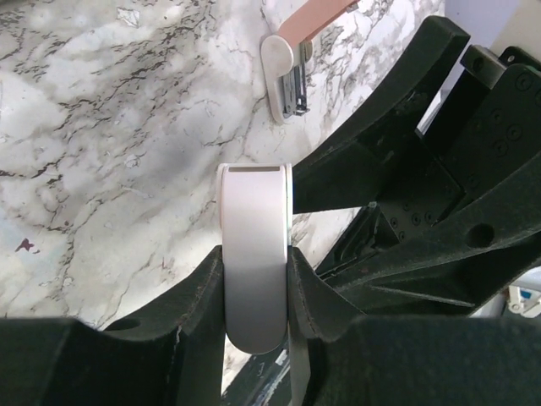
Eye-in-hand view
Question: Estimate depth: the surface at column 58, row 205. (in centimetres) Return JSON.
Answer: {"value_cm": 16.8}

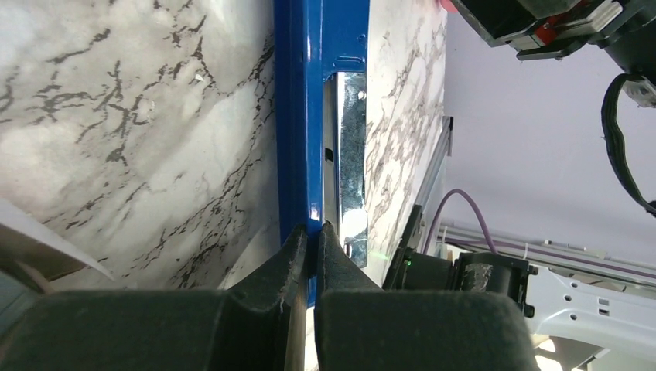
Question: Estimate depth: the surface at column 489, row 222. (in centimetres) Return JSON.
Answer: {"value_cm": 73.9}

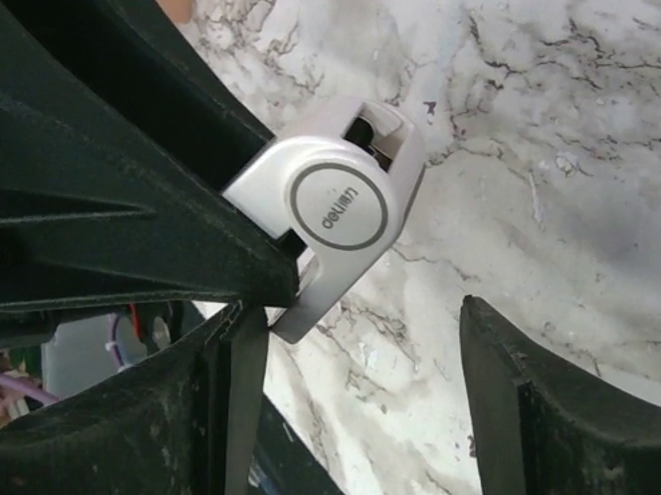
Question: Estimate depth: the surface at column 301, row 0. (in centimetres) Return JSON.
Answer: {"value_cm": 27.6}

